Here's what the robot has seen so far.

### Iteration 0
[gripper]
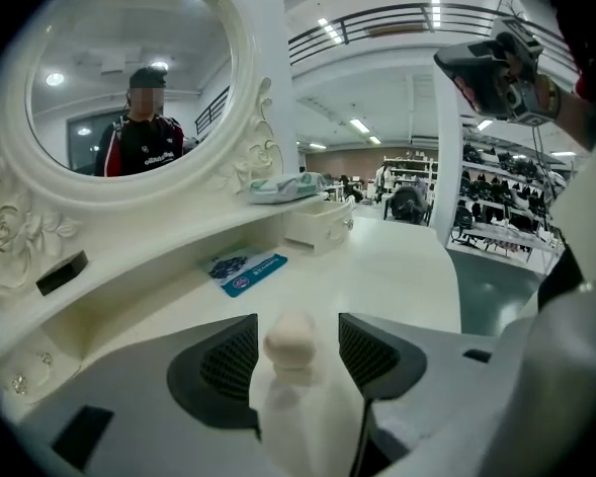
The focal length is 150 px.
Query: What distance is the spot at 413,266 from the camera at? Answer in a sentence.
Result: I'd say 21.1 centimetres.
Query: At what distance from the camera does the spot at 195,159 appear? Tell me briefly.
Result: 22.5 centimetres, roughly.
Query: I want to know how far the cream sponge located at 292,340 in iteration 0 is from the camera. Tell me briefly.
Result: 8.8 centimetres.

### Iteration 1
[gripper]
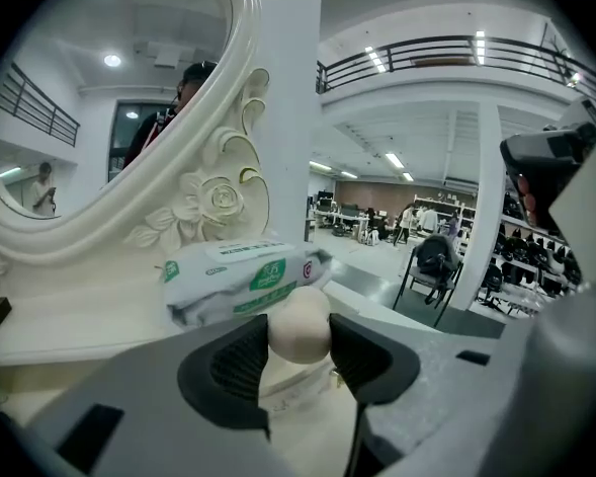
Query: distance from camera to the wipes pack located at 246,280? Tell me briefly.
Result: Looks like 11.2 centimetres.
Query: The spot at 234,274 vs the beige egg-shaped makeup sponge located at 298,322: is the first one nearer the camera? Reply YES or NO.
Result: NO.
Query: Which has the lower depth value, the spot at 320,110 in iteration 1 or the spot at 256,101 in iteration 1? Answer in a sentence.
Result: The spot at 256,101 in iteration 1 is nearer.
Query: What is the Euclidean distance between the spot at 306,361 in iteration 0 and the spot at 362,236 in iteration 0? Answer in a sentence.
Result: I get 30.0 centimetres.
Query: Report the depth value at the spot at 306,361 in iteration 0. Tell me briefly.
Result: Depth: 8.8 centimetres.
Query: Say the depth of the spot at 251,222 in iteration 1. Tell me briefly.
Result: 24.3 centimetres.
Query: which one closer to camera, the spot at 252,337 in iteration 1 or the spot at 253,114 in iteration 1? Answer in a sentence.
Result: That would be the spot at 252,337 in iteration 1.
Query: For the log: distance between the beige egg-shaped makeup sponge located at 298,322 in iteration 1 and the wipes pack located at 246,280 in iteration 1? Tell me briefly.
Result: Looks like 5.3 centimetres.
